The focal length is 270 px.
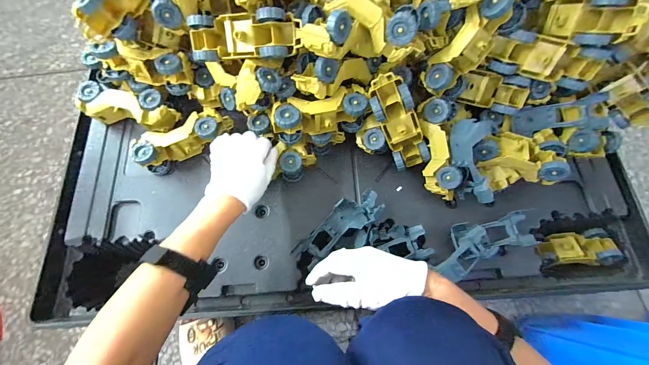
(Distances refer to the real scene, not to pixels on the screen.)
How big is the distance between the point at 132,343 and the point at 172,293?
5.3cm

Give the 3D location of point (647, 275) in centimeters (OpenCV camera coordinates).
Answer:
(55.9, 16.2, 47.3)

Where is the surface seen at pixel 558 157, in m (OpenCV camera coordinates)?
(0.376, -0.040, 0.437)

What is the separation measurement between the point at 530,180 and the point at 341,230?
326 millimetres

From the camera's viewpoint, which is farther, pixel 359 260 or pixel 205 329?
pixel 205 329

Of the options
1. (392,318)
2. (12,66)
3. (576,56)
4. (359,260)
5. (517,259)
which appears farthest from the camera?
(12,66)

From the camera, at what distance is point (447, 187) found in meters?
0.46

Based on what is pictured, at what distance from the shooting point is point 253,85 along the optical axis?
402 mm

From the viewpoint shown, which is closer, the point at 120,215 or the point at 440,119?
the point at 440,119

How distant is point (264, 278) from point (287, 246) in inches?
2.48

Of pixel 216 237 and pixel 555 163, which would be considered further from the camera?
pixel 555 163

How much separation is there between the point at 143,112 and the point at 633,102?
0.84m

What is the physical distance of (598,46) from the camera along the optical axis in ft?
1.26

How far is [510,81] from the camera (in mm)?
443

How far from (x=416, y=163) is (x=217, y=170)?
0.34 metres

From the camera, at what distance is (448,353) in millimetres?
247

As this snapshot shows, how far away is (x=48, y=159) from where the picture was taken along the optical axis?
65.1 centimetres

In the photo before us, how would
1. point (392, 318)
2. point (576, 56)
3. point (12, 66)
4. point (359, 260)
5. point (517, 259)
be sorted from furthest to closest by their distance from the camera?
point (12, 66), point (517, 259), point (576, 56), point (359, 260), point (392, 318)

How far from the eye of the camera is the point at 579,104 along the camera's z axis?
449 millimetres

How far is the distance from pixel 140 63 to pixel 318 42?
31.8 centimetres

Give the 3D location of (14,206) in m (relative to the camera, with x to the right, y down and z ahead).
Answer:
(-0.698, 0.055, 0.614)

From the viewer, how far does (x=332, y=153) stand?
20.92 inches

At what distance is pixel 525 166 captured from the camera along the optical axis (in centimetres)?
44.3
